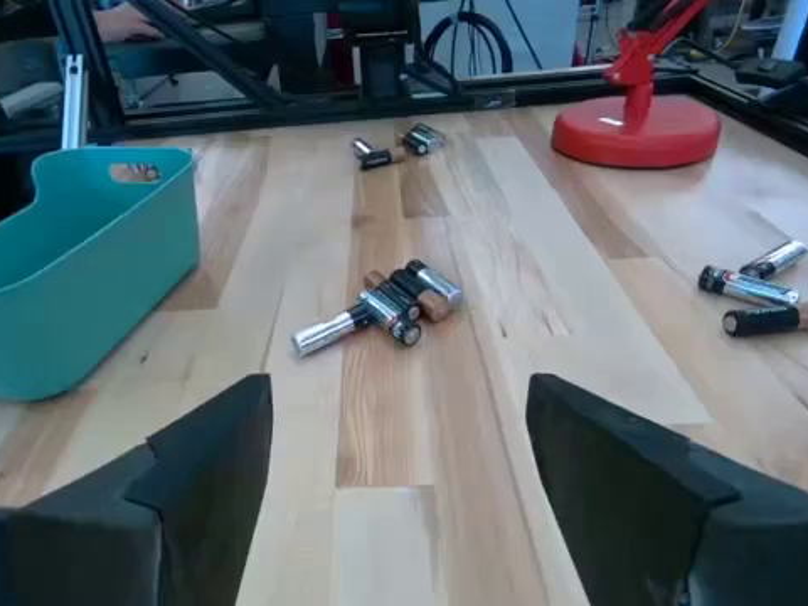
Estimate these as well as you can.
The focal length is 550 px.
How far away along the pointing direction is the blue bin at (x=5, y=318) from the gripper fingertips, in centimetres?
14.6 centimetres
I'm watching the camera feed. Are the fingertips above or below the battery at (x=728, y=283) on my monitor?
below
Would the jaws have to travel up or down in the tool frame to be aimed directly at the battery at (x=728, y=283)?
down
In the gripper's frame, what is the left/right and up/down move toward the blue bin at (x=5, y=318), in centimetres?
17.6 centimetres left; 4.0 centimetres down
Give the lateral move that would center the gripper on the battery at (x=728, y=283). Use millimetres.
214 millimetres right
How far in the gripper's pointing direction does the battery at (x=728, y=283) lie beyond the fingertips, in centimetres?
20.9 centimetres
